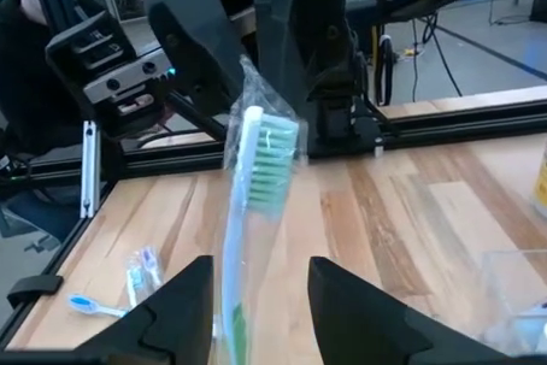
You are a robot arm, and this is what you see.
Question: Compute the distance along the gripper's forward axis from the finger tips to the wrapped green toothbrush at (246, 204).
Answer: 1.4 cm

